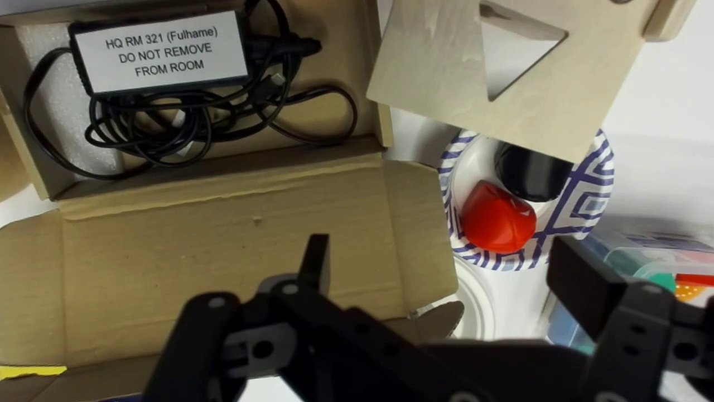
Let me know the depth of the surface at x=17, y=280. About 28.8 centimeters
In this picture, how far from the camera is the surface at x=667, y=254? About 32.1 centimeters
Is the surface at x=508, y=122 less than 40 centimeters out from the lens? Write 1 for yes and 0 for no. 1
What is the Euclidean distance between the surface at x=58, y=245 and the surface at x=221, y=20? About 20.4 centimeters
